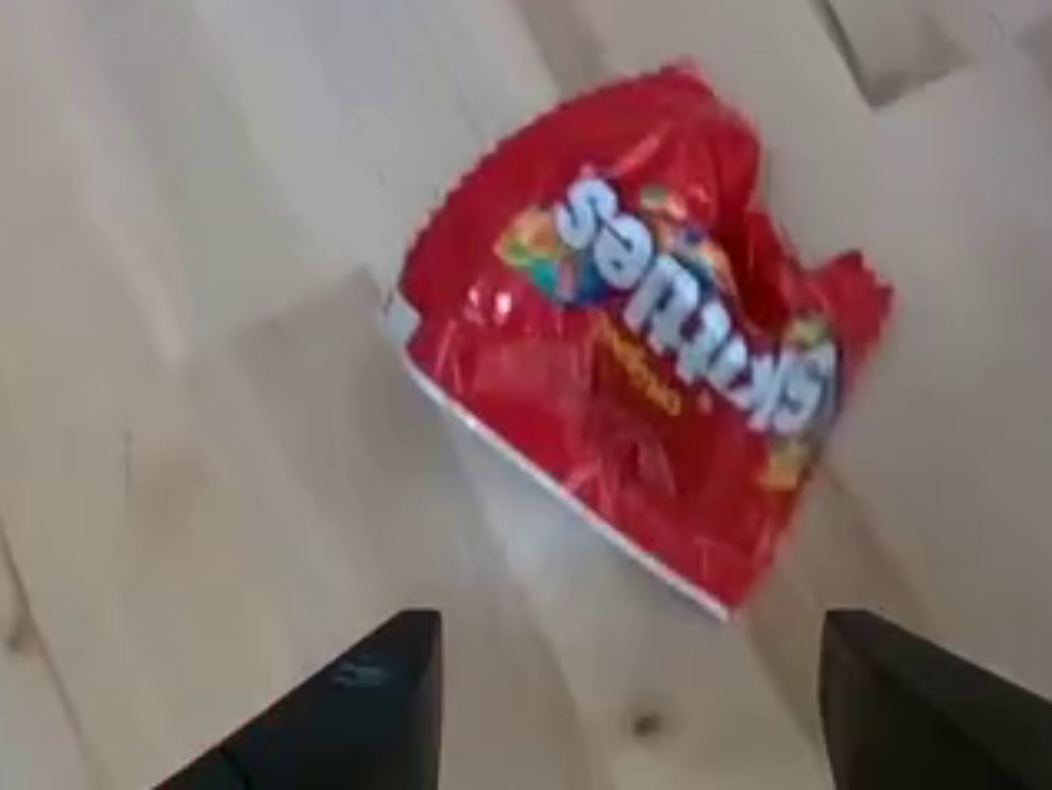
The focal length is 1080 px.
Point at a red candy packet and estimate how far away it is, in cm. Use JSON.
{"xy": [615, 323], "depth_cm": 16.5}
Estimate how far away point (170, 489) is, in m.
0.199
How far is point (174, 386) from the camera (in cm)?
19.9
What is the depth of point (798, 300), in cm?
15.8
